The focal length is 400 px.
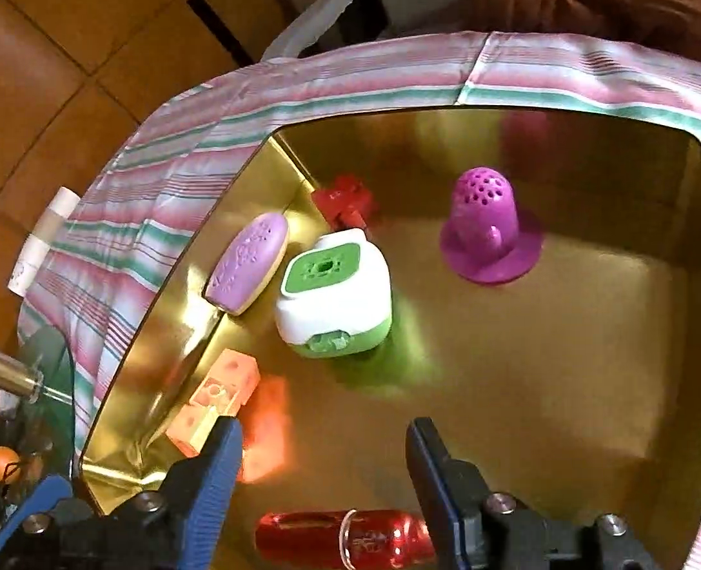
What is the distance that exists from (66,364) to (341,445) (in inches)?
14.07

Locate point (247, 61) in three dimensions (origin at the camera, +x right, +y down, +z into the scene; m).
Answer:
(-0.302, -0.702, 1.063)

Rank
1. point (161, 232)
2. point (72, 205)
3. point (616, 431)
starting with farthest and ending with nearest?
point (72, 205) > point (161, 232) > point (616, 431)

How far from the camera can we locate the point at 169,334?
0.231 metres

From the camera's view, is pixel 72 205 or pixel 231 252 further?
pixel 72 205

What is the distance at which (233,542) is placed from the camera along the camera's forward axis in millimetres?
172

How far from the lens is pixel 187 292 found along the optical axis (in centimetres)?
23.9

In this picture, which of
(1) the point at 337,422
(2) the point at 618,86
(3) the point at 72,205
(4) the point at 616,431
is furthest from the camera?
(3) the point at 72,205

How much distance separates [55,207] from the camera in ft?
2.148

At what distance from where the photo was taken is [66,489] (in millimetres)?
129

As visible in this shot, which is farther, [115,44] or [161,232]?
[115,44]

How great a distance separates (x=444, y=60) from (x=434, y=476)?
0.353m

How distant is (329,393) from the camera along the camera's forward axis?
0.652 ft

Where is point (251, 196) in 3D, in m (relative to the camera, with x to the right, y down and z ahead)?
(-0.068, -0.062, 0.266)

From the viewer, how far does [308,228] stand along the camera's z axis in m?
0.274

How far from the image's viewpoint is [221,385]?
183mm

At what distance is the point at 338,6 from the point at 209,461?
86.4 cm

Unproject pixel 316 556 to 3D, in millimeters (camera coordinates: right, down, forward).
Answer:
(-12, 104, 126)

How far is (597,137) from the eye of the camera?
15.8 cm

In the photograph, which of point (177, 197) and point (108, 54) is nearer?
point (177, 197)

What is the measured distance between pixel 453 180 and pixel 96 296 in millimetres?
401

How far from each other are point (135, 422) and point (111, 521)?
185mm

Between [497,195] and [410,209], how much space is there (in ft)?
0.257
